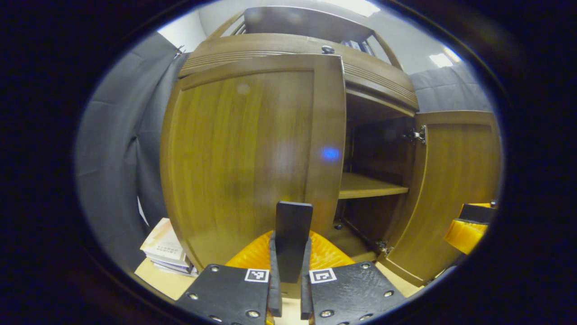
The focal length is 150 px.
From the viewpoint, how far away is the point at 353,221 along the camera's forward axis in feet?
1.77

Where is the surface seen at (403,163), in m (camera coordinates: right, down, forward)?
(0.290, -0.004, 0.280)

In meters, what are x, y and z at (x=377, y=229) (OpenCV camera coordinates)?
(0.298, 0.243, 0.369)

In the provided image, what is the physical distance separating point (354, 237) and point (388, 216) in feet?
0.69

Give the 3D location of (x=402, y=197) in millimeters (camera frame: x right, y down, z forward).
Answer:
(297, 98, 280)

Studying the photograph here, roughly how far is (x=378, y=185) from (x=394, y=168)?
3.53 inches

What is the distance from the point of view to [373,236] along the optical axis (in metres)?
0.38

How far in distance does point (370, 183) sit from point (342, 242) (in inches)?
12.12

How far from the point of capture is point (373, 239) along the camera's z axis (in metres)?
0.38

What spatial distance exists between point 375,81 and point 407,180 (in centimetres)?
29.8

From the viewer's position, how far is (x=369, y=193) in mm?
239

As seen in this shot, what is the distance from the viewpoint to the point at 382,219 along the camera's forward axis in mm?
357

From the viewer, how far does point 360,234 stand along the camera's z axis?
45.6 cm

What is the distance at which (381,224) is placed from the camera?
1.173 ft

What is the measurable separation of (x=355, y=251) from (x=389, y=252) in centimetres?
12.9

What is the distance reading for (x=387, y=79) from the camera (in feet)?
0.31

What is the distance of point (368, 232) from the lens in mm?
413
